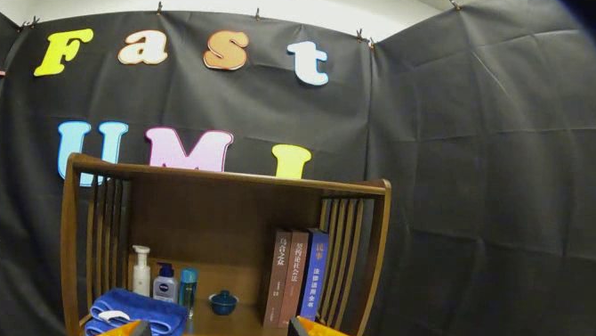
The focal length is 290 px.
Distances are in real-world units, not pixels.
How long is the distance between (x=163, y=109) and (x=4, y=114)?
831 mm

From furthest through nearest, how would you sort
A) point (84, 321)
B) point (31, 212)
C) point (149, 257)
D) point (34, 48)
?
point (34, 48)
point (31, 212)
point (149, 257)
point (84, 321)

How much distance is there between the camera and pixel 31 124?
2.889 feet

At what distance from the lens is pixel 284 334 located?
546 millimetres

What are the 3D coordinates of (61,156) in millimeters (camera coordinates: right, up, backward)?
(-947, 91, -910)

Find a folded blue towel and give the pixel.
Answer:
[134,315]

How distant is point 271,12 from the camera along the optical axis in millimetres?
1367

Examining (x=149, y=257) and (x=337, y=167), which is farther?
(x=337, y=167)

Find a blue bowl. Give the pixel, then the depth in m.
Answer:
(223, 303), 0.606 m

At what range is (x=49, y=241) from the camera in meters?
0.827

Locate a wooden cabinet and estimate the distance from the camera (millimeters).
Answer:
(223,265), 725 millimeters

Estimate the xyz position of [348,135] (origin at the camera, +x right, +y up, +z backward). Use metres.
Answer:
(0.227, 0.169, -1.281)

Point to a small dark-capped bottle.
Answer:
[165,284]

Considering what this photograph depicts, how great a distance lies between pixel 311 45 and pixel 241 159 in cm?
76.7

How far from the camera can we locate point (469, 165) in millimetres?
874

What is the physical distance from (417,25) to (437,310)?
4.528 feet

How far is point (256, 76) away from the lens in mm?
1222

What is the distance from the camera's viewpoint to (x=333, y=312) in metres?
0.578

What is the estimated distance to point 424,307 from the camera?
0.838 meters

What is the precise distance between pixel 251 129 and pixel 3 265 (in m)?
1.359

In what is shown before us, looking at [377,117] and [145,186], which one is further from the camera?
[377,117]
